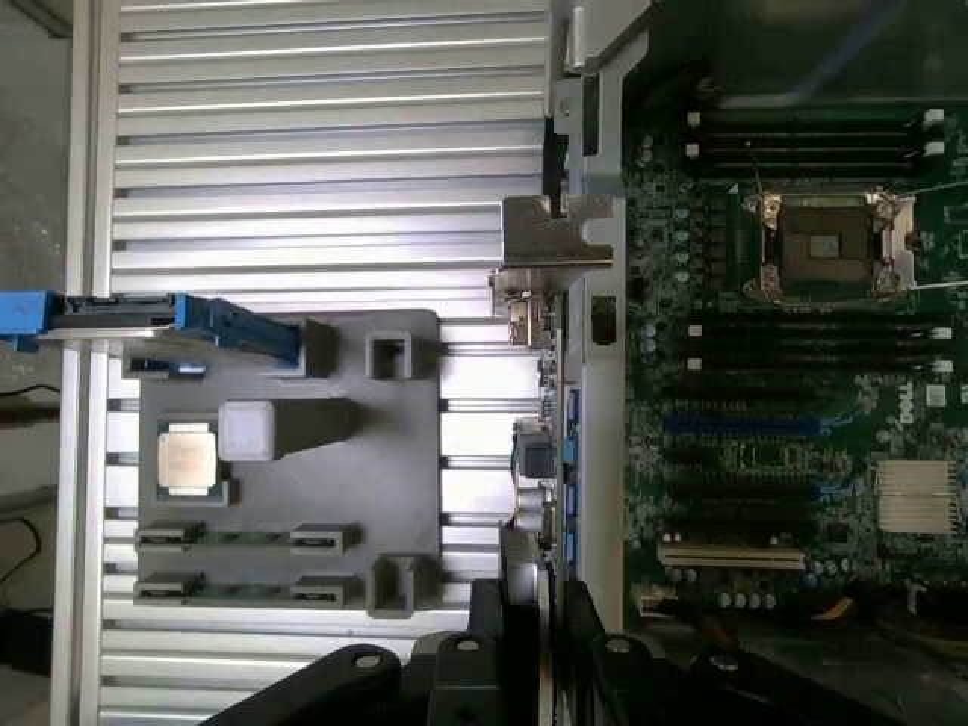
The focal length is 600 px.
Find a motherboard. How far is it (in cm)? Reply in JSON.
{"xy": [797, 363], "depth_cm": 37.7}
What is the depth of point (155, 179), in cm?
44.4
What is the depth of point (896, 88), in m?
0.363
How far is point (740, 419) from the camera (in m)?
0.379
